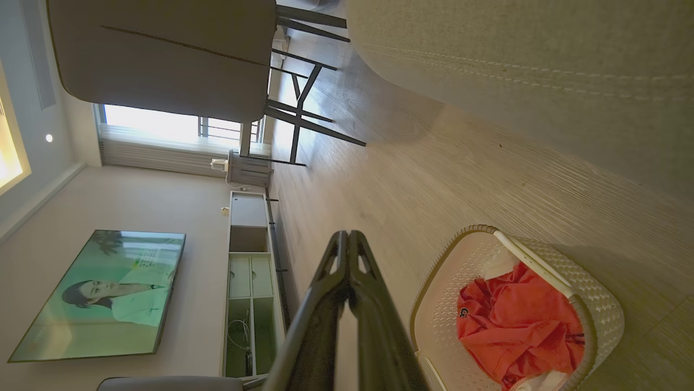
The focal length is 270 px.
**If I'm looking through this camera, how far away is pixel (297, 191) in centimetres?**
About 231 cm from the camera.

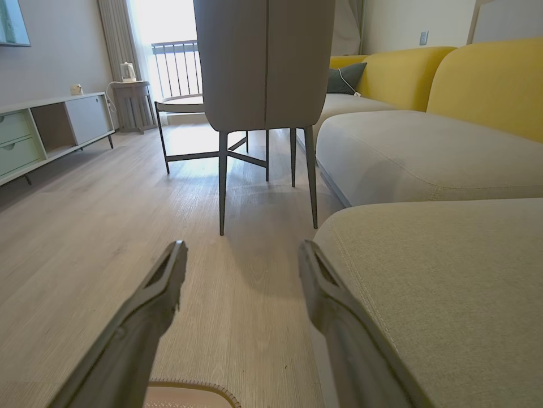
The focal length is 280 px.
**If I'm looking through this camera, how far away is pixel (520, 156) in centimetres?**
About 80 cm from the camera.

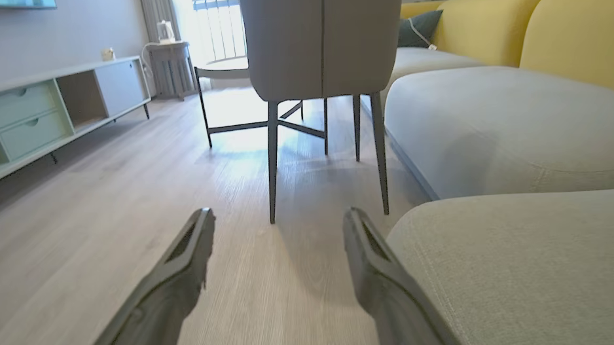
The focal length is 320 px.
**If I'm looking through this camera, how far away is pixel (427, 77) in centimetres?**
About 140 cm from the camera.

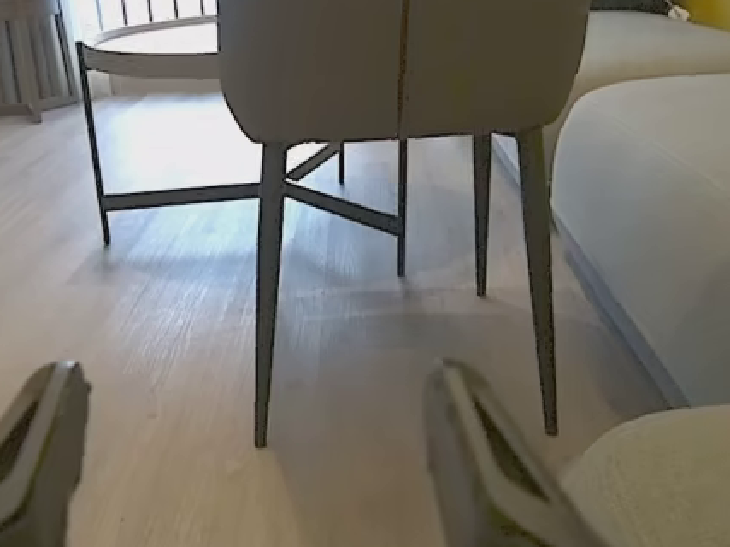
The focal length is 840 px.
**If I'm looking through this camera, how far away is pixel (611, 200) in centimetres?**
About 141 cm from the camera.

